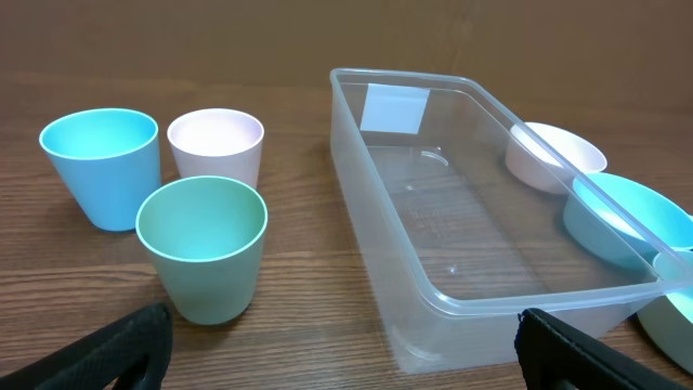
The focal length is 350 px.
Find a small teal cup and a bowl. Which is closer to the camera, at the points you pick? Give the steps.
Small teal cup: at (100, 144), depth ≈ 29.7 cm
Bowl: at (535, 167), depth ≈ 33.6 cm
Depths: 29.7 < 33.6
Closer to the camera: small teal cup
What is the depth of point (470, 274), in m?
0.322
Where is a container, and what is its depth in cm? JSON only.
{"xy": [474, 258], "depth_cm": 34.0}
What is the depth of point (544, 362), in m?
0.083
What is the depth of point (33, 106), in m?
0.432
